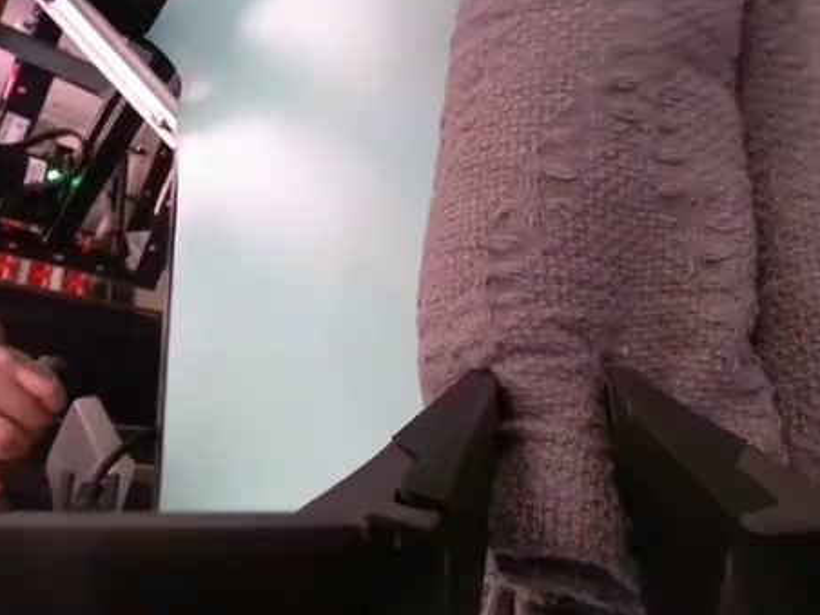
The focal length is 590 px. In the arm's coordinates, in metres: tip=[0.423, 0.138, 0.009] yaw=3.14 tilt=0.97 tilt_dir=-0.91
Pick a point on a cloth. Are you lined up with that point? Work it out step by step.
Cloth: pixel (597, 238)
Where the gripper would land if it went straight down: (545, 394)
Gap right in the picture ≈ 0.013 m
Gap up in the picture ≈ 0.027 m
Picture right, in the arm's axes = (cos(yaw), sin(yaw)) = (cos(3.14), sin(3.14)) = (-1.000, 0.002)
Picture up, in the arm's axes = (-sin(yaw), cos(yaw)) = (-0.002, -1.000)
Move = gap right × picture right + gap up × picture up = 0.013 × (-1.000, 0.002) + 0.027 × (-0.002, -1.000) = (-0.013, -0.027) m
Goal = tip + move = (0.423, 0.138) + (-0.013, -0.027) = (0.410, 0.111) m
Distance to move = √((-0.013)² + (-0.027)²) = 0.030 m
Lined up (within 0.02 m)? 0.030 ≥ 0.02, so no
